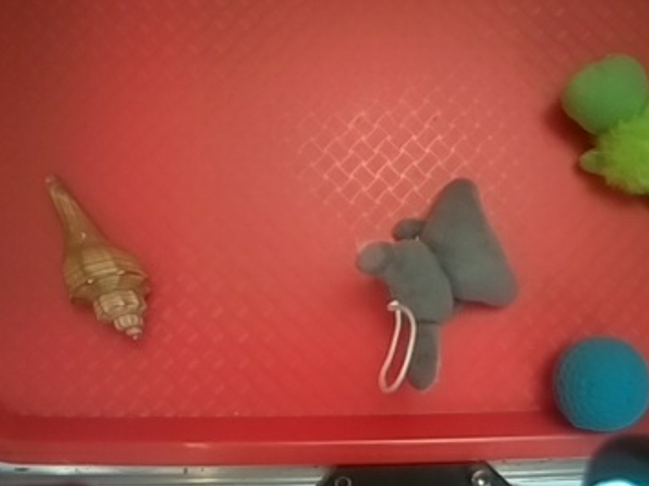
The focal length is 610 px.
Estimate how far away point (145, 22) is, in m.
0.276
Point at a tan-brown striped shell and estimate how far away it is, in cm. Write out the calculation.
Pixel: (105, 274)
Edges: (66, 284), (109, 242)
Size in the image = sqrt((109 - 66)^2 + (284 - 242)^2) = 60 px
Actual size: about 2.4 cm
Depth = focal length * actual size / size in the image = 610 * 2.4 / 60 = 24.4 cm
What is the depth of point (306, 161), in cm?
27.4
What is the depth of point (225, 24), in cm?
27.7
